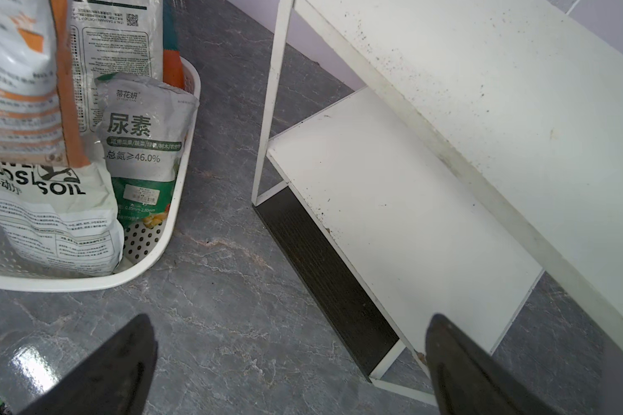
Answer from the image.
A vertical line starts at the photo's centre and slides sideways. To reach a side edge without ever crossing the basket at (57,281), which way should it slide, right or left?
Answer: Right.
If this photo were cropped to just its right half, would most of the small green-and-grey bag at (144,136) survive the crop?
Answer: No.
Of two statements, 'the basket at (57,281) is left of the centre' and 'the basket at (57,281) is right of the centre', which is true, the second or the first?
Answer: The first.
